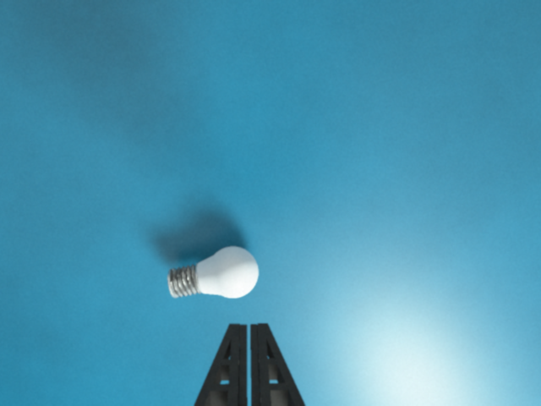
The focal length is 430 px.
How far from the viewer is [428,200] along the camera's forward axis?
0.169 m

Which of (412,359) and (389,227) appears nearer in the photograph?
(389,227)

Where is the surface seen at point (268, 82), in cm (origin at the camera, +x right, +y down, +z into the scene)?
(-0.1, -4.3, 15.3)

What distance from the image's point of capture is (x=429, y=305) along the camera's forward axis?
184 mm

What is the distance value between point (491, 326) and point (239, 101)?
0.144m

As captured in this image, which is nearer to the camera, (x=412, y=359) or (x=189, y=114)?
(x=189, y=114)

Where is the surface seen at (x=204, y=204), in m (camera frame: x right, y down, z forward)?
(-0.026, 0.001, 0.167)

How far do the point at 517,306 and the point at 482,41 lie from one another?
4.34 inches

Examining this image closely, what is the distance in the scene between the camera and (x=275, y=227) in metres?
0.171

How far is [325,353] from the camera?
191 millimetres

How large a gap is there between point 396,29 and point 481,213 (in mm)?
79

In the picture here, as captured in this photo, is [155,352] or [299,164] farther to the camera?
[155,352]

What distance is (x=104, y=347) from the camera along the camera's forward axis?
18.7 cm

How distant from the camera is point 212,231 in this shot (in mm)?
171

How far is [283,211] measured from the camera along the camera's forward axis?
169mm

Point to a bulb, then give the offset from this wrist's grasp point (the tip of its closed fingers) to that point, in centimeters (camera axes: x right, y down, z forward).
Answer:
(216, 275), offset (-1.3, -1.3, 2.5)

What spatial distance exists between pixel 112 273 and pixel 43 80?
3.13 inches

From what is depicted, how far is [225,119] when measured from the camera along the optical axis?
15.7cm
